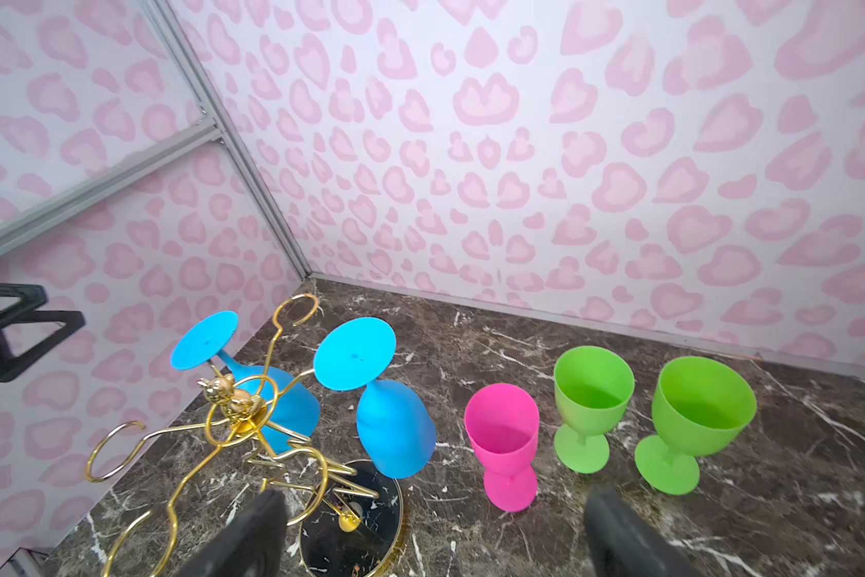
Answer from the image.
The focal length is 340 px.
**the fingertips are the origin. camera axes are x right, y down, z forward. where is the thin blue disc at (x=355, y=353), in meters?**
(-0.069, -0.013, 0.216)

